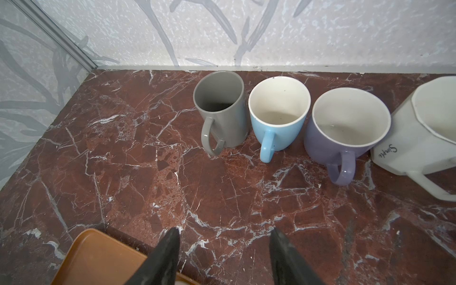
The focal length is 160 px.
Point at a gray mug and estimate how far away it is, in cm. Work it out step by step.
Location: (219, 101)
Endpoints: (214, 72), (229, 147)
Size in the image = sqrt((229 - 214)^2 + (147 - 72)^2) = 76 px
Actual size ≈ 13.1 cm
Depth = focal length * actual size / size in the image = 160 * 13.1 / 76 = 27.6 cm
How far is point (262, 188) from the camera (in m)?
0.28
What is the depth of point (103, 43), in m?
0.53
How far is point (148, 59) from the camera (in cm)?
53.6
